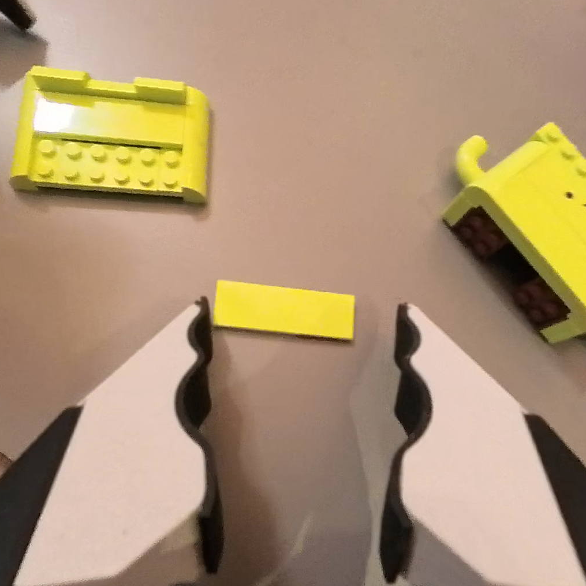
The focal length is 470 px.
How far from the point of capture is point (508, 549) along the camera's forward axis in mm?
61

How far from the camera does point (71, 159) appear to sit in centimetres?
16.5

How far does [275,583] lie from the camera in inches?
5.22

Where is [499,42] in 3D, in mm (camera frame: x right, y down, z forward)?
(92, -108, 218)

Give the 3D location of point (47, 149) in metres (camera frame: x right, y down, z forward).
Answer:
(-0.081, -0.045, 0.163)

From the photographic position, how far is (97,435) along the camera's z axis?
8.3cm

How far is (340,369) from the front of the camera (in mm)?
159

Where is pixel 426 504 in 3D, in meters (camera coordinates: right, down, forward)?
(0.021, 0.033, 0.068)

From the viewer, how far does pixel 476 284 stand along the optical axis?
0.177 meters

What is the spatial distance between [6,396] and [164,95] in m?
0.112

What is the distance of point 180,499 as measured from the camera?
0.228 feet

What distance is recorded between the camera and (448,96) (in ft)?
0.672

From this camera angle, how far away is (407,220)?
183 mm
